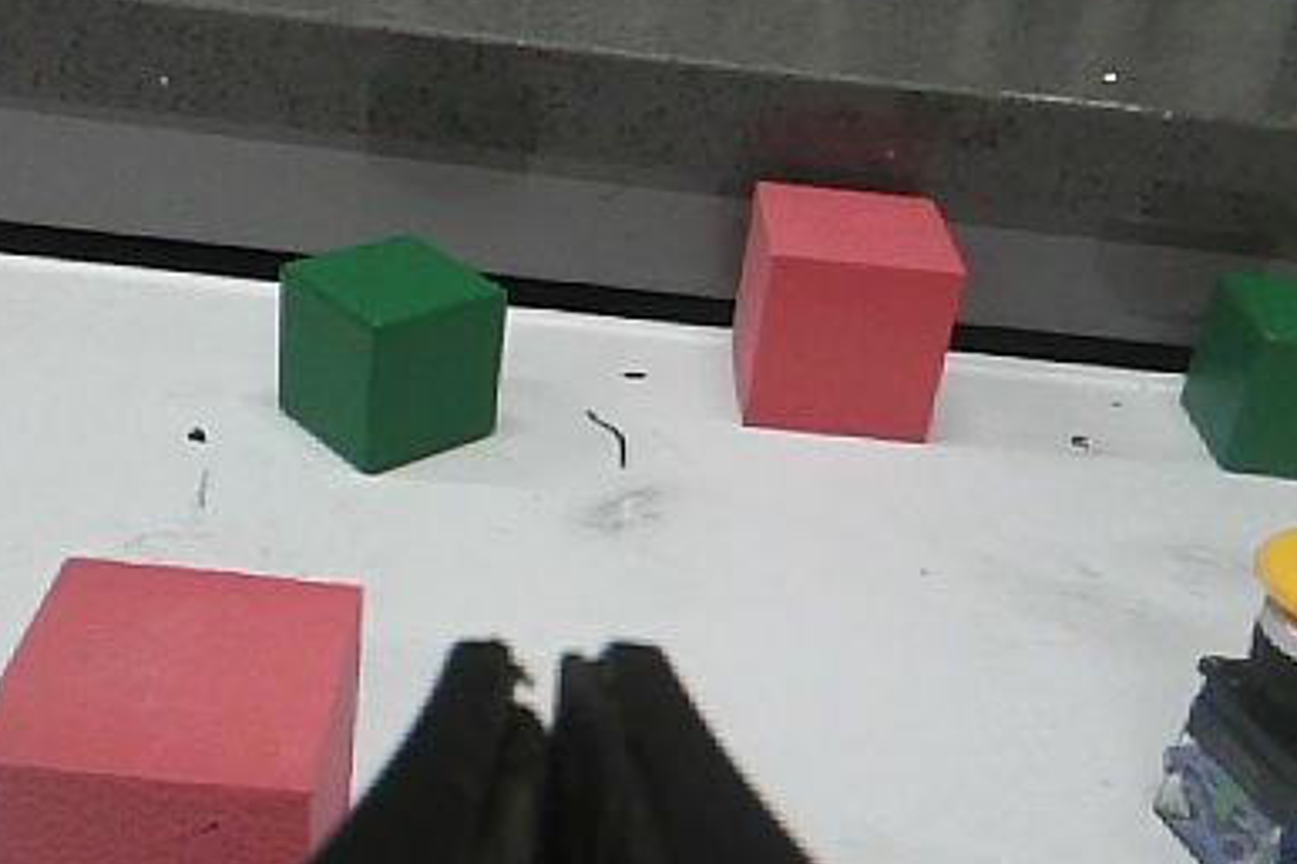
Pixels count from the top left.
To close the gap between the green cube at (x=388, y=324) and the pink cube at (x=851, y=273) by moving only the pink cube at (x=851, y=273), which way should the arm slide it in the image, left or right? left
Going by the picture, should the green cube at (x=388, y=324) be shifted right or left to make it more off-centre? left
